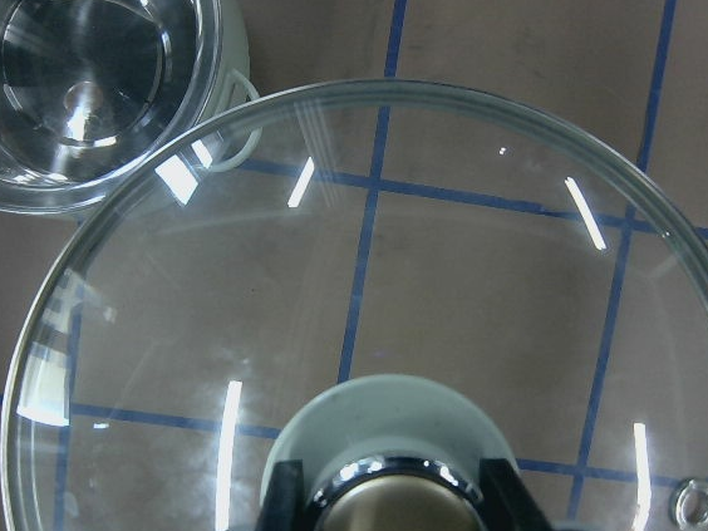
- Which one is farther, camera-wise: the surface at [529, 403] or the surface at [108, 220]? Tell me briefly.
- Farther: the surface at [529, 403]
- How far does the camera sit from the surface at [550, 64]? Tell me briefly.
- That's 50.9 centimetres.
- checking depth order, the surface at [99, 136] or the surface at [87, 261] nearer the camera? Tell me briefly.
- Closer: the surface at [87, 261]
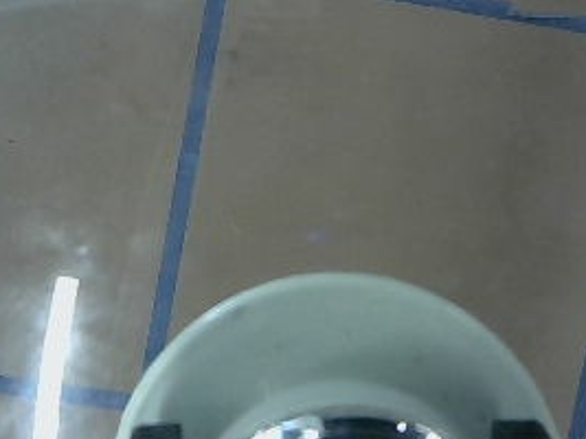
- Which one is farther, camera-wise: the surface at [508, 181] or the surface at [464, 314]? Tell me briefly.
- Farther: the surface at [508, 181]
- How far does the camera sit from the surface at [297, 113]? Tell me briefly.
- That's 51.0 centimetres.
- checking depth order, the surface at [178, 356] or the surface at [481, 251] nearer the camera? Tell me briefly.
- Closer: the surface at [178, 356]
